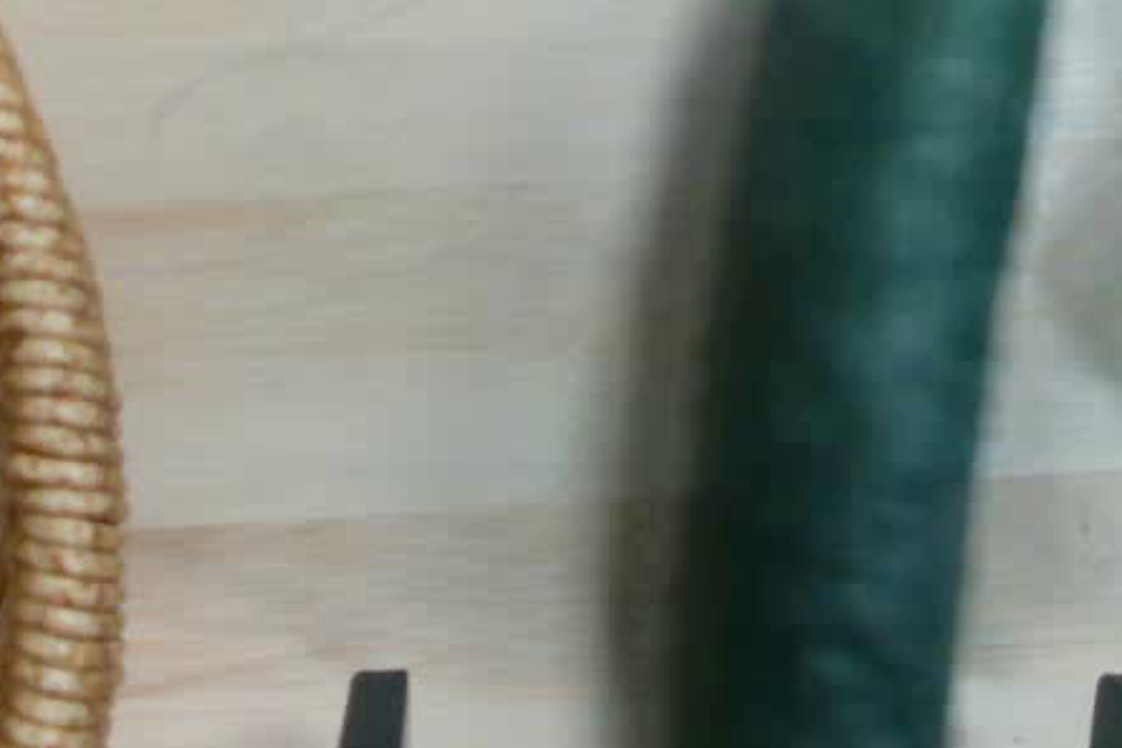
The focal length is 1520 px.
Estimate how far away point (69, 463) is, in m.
0.144
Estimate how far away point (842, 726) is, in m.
0.188
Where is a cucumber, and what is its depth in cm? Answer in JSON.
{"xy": [868, 342], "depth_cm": 18.8}
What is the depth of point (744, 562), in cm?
19.6
